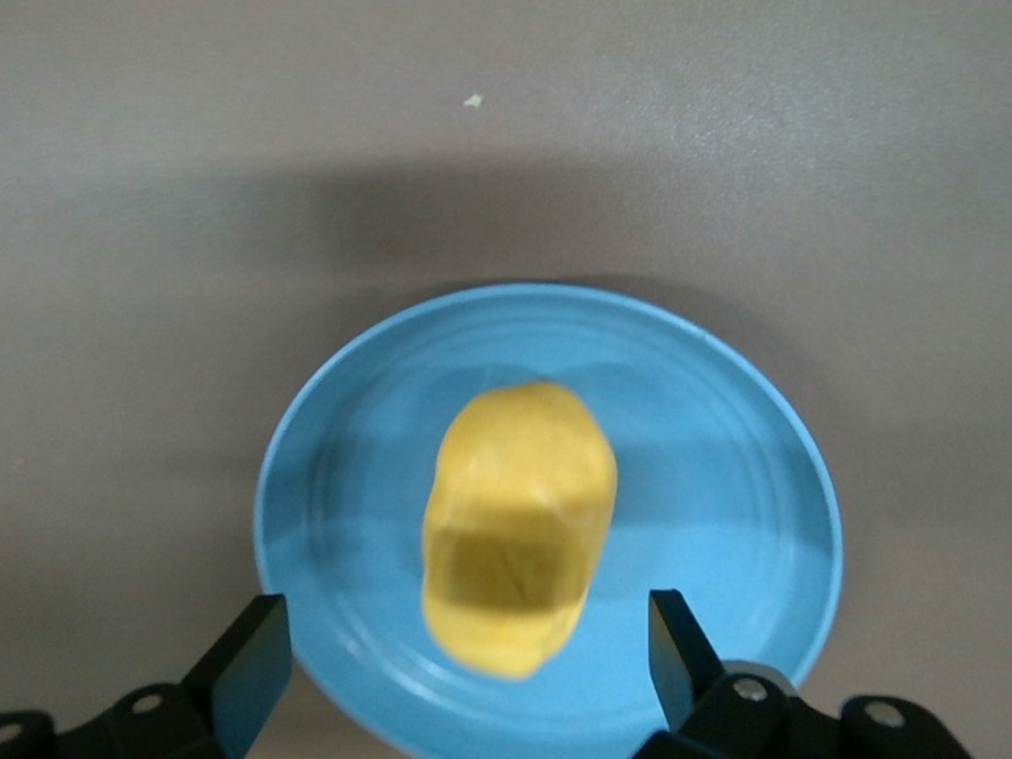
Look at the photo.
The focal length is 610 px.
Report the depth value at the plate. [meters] Approx. 0.211 m
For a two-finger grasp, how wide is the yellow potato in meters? Approx. 0.052 m
